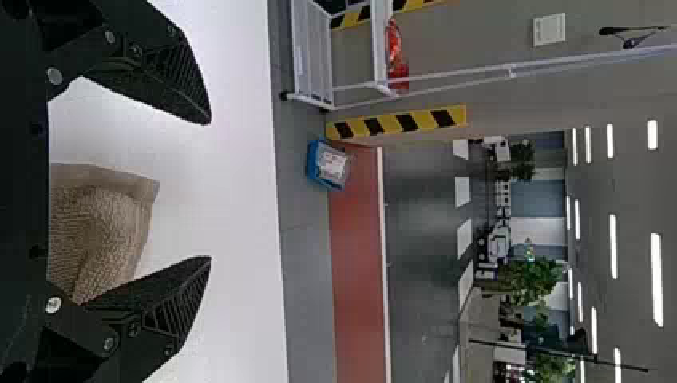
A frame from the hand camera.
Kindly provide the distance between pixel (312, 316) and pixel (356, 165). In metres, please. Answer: 1.09 meters
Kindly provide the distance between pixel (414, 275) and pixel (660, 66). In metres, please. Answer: 2.79 meters
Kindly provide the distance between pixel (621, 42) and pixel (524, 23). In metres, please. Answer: 0.38 meters
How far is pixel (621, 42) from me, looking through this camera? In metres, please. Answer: 1.40 meters
